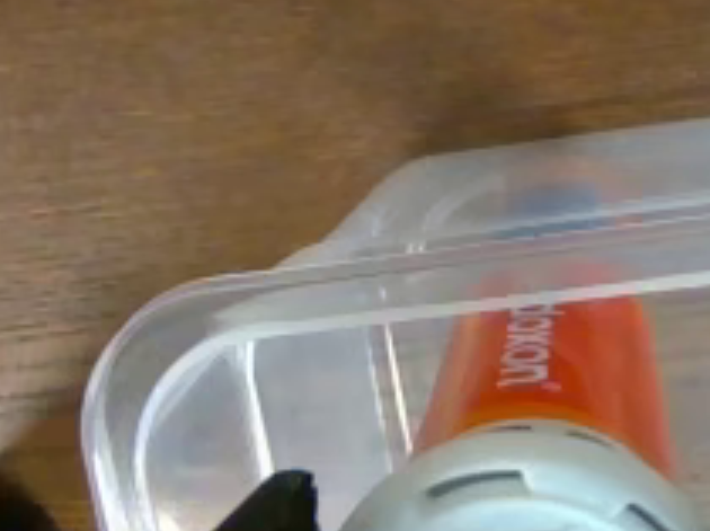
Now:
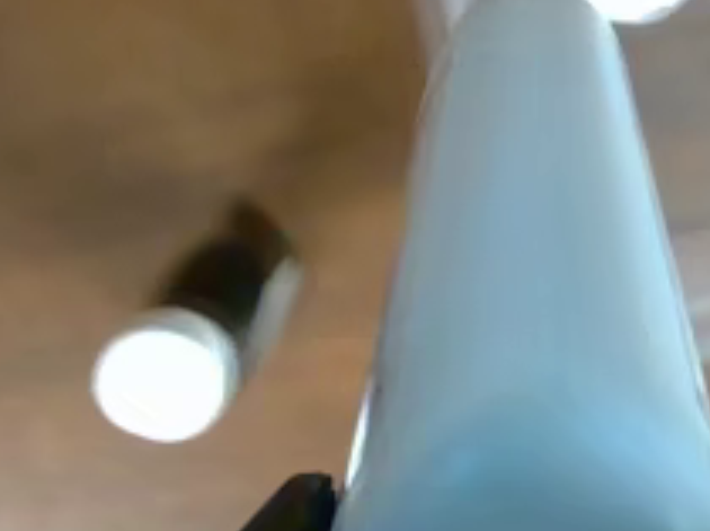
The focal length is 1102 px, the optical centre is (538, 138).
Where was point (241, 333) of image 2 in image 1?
out of view
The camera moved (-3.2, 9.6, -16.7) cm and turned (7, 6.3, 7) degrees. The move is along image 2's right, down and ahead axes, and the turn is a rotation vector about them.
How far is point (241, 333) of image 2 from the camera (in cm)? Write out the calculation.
Same point in image 1: out of view, so can't triangulate
Depth: about 31.6 cm
